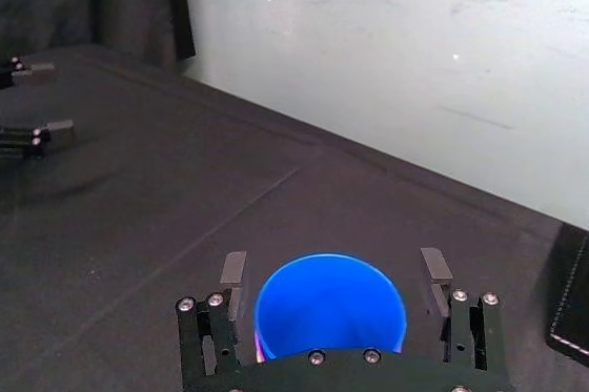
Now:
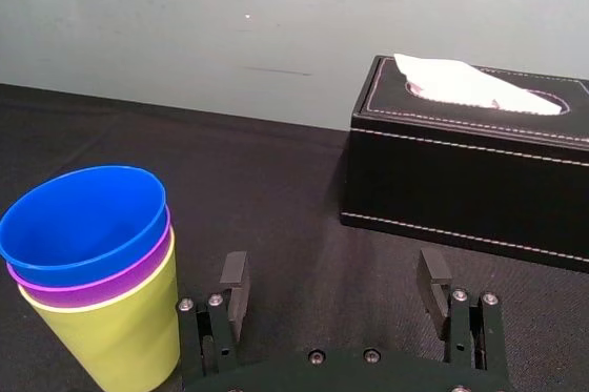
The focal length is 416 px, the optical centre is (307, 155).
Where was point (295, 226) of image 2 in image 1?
hidden
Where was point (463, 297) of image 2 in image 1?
on the gripper
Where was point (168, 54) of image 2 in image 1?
[365, 79]
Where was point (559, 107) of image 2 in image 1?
out of view
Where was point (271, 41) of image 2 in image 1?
[476, 86]
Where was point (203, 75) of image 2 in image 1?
[394, 105]
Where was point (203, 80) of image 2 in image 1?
[393, 110]
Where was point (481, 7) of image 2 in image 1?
out of view
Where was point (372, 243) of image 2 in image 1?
[587, 384]
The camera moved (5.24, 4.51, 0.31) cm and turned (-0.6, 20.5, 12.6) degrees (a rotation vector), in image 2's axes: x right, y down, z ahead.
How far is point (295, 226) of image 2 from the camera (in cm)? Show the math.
Match in image 1: hidden, so can't triangulate
Estimated depth ≈ 31.9 cm
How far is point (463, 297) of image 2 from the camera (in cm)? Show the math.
Match in image 1: it moves with the camera, so can't triangulate
Estimated depth ≈ 15.4 cm
